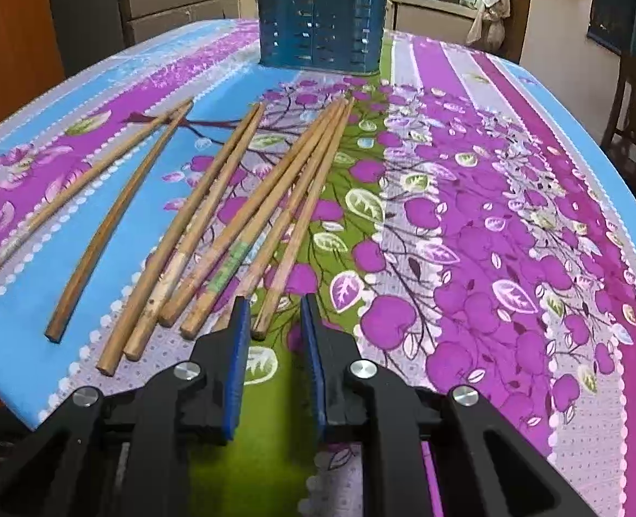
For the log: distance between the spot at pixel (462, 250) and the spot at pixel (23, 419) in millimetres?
approximately 225 millimeters

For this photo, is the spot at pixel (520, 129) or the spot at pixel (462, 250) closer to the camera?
the spot at pixel (462, 250)

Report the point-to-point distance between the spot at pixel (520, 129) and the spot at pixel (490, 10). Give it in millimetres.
approximately 1338 millimeters

